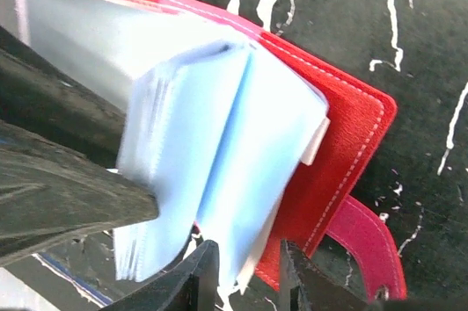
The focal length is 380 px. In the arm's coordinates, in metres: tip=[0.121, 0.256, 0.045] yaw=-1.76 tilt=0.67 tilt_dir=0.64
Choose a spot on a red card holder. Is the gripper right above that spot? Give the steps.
Red card holder: at (321, 212)
Where the gripper would land: (256, 240)
Error right in the picture: about 0.021 m
Error up in the picture: about 0.009 m
Picture right, in the arm's axes = (cos(yaw), sin(yaw)) = (cos(-1.76), sin(-1.76)) = (-0.188, -0.982)
Picture up, in the arm's axes = (-sin(yaw), cos(yaw)) = (0.982, -0.188)
Move = error right * picture right + error up * picture up = 0.021 * (-0.188, -0.982) + 0.009 * (0.982, -0.188) = (0.005, -0.022) m
New position = tip + move = (0.121, 0.256) + (0.005, -0.022) = (0.126, 0.234) m
Distance to move = sqrt(0.005^2 + (-0.022)^2) = 0.023 m
Lined up (within 0.02 m)? 0.023 >= 0.02, so no
